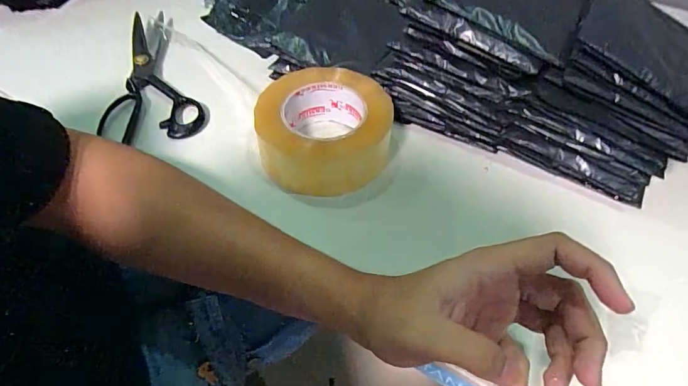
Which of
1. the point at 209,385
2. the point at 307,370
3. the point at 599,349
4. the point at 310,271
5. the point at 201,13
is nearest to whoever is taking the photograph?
the point at 599,349

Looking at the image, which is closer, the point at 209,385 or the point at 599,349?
the point at 599,349

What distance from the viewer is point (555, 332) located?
0.253 meters

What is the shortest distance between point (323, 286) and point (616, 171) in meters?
0.279

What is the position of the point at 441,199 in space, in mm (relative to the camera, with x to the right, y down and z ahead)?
(93, 6, 397)

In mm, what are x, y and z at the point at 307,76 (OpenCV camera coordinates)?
(-36, -118, 419)

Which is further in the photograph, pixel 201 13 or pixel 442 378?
pixel 201 13

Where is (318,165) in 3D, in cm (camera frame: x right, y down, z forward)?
(-2.3, -2.5, 38.3)

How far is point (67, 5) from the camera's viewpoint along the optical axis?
0.586 meters

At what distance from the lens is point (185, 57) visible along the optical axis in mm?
525

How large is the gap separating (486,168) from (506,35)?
0.126 metres

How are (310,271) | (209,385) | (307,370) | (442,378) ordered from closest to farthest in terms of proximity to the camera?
(310,271) < (442,378) < (209,385) < (307,370)

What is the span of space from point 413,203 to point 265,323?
25.4 cm

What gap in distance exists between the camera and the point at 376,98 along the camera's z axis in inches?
15.88

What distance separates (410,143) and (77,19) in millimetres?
487

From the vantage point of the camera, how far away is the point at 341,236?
15.05 inches

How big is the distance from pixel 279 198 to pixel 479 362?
23.7cm

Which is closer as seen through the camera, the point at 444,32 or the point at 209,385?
the point at 444,32

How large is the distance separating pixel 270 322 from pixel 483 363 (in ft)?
1.169

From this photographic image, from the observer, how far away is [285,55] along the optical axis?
0.475m

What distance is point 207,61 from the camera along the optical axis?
0.521 metres

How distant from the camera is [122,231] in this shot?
0.300 metres

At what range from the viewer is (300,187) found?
0.398 metres
